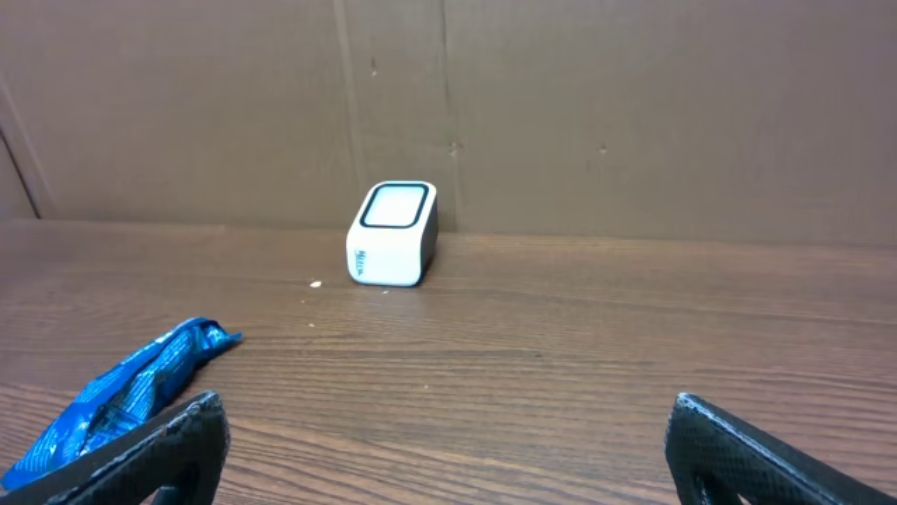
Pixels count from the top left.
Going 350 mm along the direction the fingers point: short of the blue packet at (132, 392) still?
no

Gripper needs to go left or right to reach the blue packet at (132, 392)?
left

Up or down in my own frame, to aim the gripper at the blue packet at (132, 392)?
down

